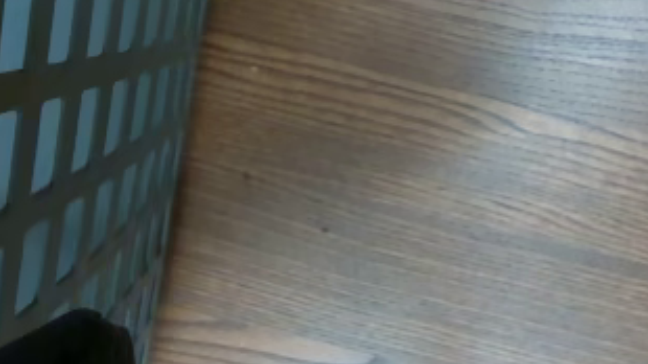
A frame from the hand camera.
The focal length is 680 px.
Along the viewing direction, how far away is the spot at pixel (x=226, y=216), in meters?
0.406
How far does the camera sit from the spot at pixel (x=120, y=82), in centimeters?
25.3
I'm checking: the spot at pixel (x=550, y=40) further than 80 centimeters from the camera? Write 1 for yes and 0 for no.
0
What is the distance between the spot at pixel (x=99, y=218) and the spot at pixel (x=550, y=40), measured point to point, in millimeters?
235
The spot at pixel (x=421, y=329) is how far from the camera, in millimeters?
401
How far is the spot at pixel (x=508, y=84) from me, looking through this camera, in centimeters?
35.8
